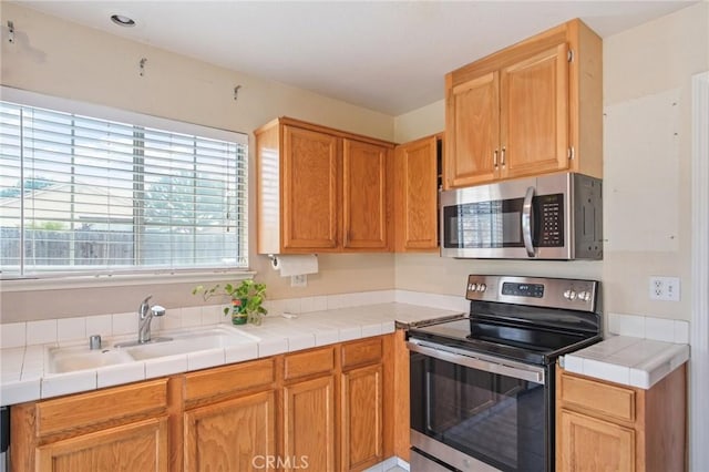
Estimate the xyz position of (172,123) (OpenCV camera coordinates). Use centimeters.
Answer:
(-100, -61, 214)

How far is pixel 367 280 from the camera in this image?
3.02 m

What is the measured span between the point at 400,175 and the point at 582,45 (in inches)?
50.8

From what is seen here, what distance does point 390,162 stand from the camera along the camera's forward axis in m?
2.79

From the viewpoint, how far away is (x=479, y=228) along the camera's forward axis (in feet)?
7.15

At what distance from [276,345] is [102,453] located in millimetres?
745

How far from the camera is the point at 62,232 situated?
1.84 meters

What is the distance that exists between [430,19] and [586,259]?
137 centimetres

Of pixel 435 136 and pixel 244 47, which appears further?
pixel 435 136

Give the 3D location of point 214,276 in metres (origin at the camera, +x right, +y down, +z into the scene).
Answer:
(-0.80, 0.23, 2.24)

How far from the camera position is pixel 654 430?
1.44m

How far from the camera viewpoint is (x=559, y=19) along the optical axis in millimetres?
1820

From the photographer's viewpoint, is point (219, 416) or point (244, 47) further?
point (244, 47)

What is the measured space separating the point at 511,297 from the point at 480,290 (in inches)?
8.2

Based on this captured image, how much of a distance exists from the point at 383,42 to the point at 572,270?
1.57 meters

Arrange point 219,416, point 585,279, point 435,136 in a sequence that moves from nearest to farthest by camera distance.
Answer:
1. point 219,416
2. point 585,279
3. point 435,136

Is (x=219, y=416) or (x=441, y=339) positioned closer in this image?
(x=219, y=416)

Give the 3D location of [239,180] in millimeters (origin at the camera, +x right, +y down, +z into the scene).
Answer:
(-710, -346, 2424)

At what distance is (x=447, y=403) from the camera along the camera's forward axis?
2.03 metres

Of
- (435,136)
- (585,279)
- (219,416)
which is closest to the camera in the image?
(219,416)

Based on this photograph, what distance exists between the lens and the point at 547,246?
1861 mm

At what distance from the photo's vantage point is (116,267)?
1.97 metres

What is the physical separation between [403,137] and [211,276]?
185cm
